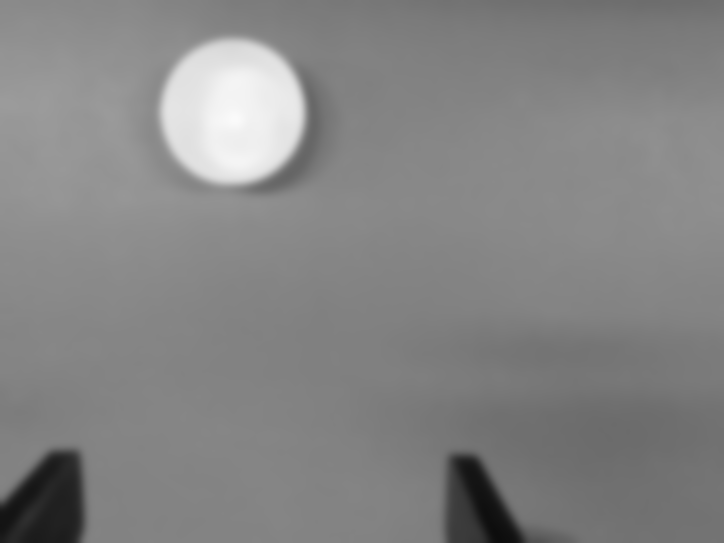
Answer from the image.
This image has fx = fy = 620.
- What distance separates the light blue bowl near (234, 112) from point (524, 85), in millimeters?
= 259
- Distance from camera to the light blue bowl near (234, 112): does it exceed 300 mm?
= Yes
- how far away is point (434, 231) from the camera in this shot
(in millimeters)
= 567
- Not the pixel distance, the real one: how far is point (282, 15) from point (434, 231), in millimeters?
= 237
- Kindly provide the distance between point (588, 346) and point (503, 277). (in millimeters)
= 101
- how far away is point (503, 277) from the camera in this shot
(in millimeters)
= 575
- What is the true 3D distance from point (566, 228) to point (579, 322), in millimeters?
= 87
